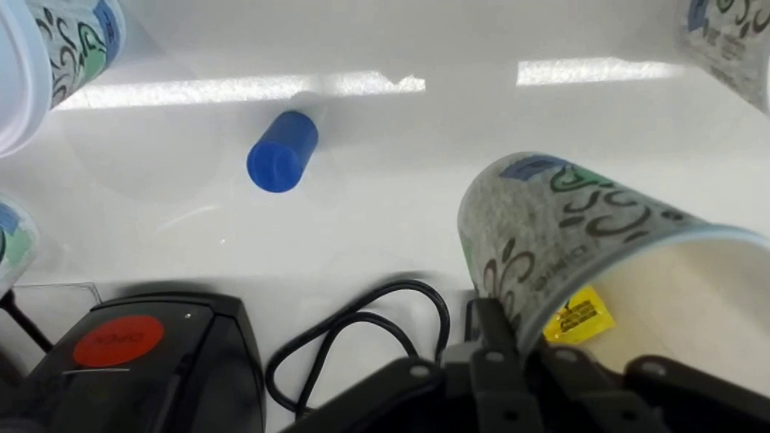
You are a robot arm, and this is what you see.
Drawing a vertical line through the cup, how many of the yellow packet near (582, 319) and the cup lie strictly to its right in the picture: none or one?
None
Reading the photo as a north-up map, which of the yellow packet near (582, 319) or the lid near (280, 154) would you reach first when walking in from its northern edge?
The lid
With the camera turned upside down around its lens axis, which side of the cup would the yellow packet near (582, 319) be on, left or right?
Right
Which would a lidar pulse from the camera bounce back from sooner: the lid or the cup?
The cup
